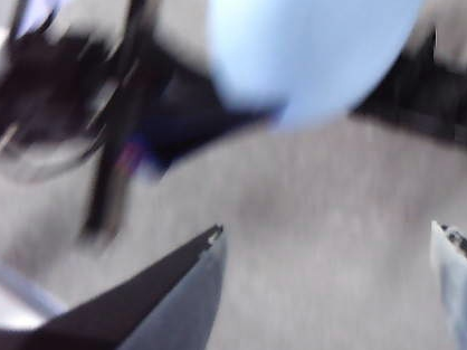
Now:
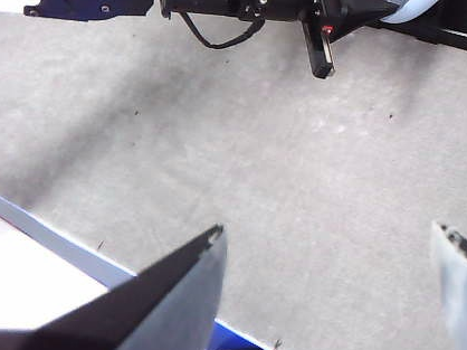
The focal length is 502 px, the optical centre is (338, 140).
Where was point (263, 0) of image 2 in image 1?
moved
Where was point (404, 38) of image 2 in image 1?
[422, 136]
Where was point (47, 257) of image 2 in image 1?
hidden
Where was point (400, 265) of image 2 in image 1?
out of view
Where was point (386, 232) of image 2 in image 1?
[401, 331]
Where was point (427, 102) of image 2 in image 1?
[443, 199]
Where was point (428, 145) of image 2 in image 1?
hidden
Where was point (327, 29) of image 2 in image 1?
moved
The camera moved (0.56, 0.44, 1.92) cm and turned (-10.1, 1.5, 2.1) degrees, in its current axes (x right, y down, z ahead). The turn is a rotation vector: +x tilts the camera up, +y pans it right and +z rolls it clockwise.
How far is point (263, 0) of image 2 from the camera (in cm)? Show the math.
In image 1: it moved, so can't triangulate
Depth by eye ≈ 38.5 cm
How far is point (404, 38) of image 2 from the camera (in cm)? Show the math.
In image 1: (422, 136)
Lens distortion: small
With the camera's turn undone = (422, 136) rotated by (10.1, -1.5, -2.1) degrees = (408, 44)
Disparity in y = 44 - 38 = 6 px, too small to triangulate
Depth by eye ≈ 57.5 cm
